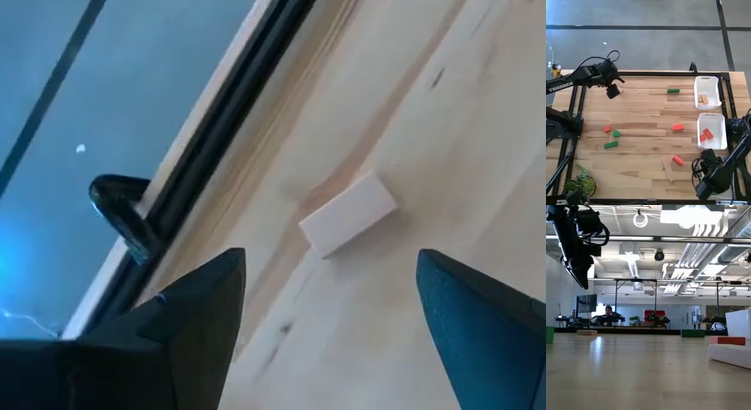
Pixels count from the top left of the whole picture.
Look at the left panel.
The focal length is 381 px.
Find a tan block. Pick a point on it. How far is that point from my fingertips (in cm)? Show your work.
Where the fingertips would meet: at (338, 268), depth ≈ 11.0 cm
Tan block: at (350, 214), depth ≈ 24.6 cm
Ahead = object depth − fingertip depth = 24.6 − 11.0 = 13.6 cm
Right of the fingertips ≈ 2.0 cm
Down from the fingertips ≈ -1.1 cm
Total distance = √(ahead² + right² + down²) = √(13.6² + 2.0² + (-1.1)²) = 13.8 cm
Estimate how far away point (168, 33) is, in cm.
137.5
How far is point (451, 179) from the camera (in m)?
0.24
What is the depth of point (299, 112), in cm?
27.8
